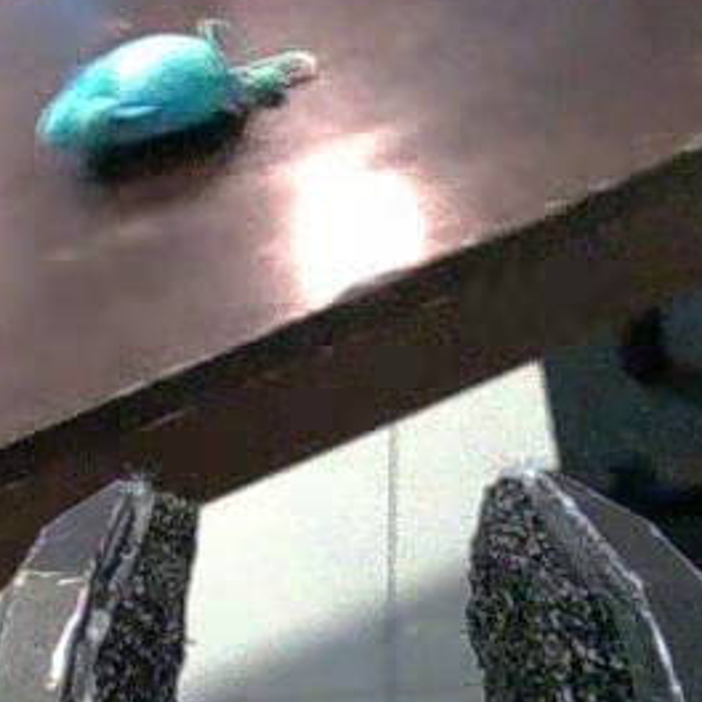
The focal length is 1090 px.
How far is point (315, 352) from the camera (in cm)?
34.5
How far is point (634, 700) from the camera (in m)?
0.074
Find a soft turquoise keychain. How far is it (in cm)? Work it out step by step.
Location: (160, 83)
Opposite edges: (160, 35), (185, 130)
Span in pixels = √((185 - 160)² + (130 - 35)²) = 98 px
Actual span ≈ 4.6 cm
Depth = focal length · actual span / span in pixels = 1090 · 4.6 / 98 = 51.2 cm
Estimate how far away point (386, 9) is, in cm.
52.4
